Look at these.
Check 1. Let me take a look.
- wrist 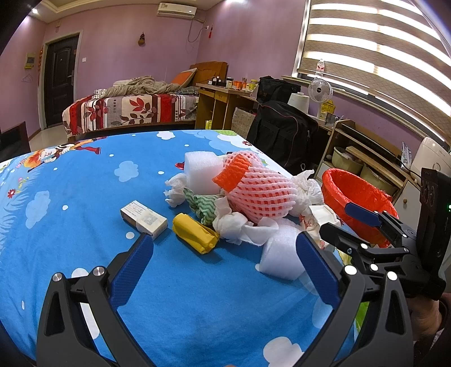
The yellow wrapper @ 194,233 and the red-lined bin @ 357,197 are 54 cm apart.
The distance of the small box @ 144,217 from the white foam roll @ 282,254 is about 18 cm.
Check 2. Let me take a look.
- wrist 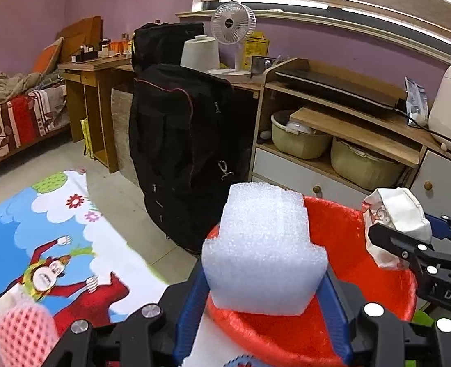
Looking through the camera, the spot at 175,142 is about 80 cm away.
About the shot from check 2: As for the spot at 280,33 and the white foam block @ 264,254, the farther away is the spot at 280,33.
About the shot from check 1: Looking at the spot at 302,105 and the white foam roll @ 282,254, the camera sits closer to the white foam roll @ 282,254.
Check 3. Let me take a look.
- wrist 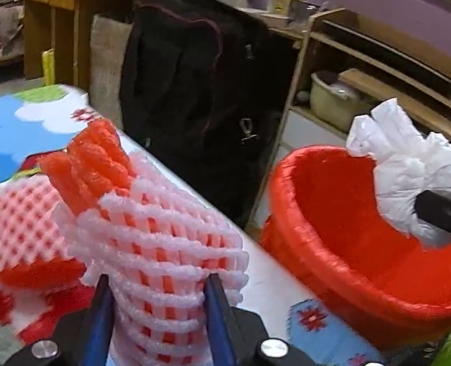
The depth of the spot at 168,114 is 93 cm.
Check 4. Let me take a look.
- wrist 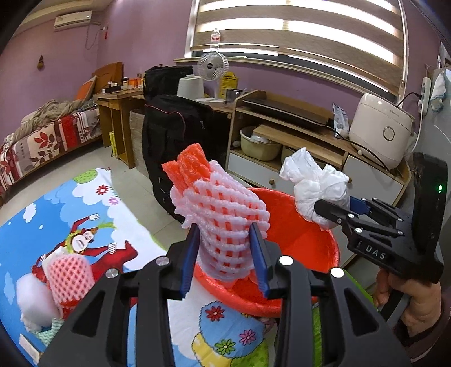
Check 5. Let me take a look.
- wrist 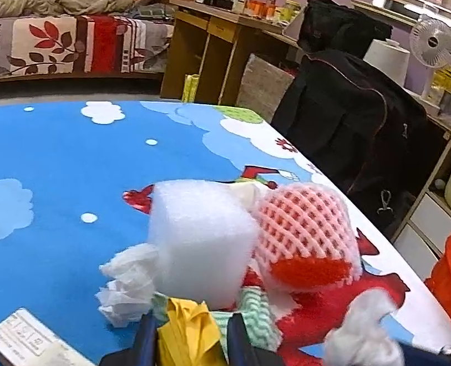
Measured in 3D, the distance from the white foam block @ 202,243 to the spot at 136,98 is 217 cm.
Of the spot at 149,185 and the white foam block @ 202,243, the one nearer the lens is the white foam block @ 202,243.
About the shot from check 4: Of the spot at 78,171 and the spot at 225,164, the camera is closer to the spot at 225,164.
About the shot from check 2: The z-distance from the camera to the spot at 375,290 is 29 cm.
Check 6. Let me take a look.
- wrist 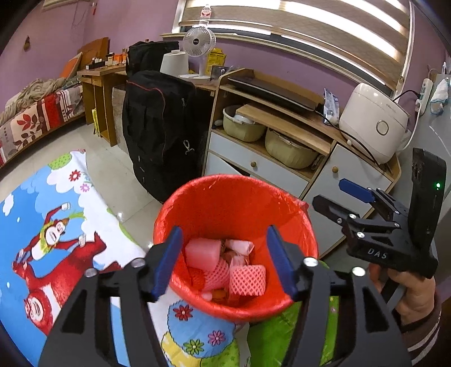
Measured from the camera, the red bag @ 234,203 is 37 cm away.
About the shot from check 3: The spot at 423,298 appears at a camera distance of 36 cm.
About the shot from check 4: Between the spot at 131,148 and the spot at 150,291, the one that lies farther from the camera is the spot at 131,148.
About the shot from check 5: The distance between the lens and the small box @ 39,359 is 14 cm.
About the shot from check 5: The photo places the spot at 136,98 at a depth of 219 cm.
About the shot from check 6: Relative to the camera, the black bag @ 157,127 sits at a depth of 68 cm.
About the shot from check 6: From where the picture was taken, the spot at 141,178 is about 101 cm away.
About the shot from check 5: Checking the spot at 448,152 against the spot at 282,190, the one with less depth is the spot at 282,190.
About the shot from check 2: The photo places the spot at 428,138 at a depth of 50 cm.
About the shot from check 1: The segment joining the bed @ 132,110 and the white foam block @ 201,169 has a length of 212 cm.
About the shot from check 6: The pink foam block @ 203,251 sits 34 cm from the camera.
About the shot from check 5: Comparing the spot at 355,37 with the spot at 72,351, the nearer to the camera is the spot at 72,351.
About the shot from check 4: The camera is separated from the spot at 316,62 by 67 cm.
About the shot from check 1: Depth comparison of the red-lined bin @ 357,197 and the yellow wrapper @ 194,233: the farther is the red-lined bin.
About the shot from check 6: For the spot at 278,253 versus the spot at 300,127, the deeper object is the spot at 300,127.
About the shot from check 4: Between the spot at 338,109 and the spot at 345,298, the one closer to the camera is the spot at 345,298.
